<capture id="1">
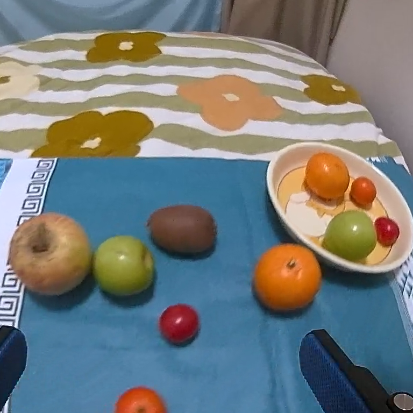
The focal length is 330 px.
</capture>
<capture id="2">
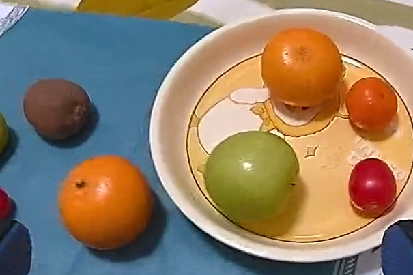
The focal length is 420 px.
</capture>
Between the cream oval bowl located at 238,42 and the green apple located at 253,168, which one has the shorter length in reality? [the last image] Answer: green apple
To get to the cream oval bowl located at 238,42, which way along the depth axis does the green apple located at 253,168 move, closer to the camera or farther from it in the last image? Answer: farther
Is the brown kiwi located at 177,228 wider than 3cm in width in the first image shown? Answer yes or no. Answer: yes
